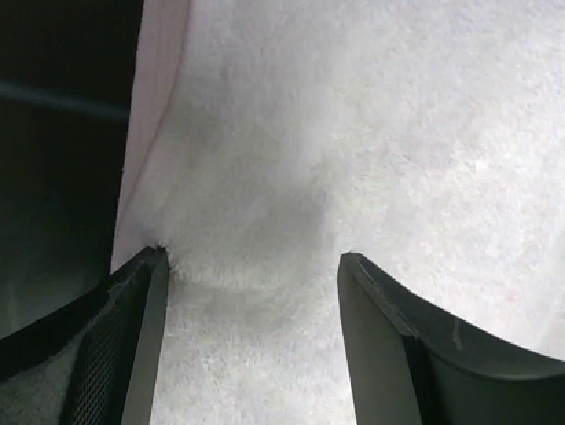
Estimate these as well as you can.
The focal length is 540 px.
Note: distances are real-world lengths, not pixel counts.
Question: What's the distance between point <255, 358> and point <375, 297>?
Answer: Approximately 3.0 inches

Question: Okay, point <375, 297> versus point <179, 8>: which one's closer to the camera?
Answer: Point <375, 297>

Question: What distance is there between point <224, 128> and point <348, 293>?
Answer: Approximately 2.1 inches

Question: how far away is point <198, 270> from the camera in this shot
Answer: Approximately 6.0 inches

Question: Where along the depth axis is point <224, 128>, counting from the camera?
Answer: Approximately 5.5 inches

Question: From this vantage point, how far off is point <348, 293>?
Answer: Approximately 5.3 inches

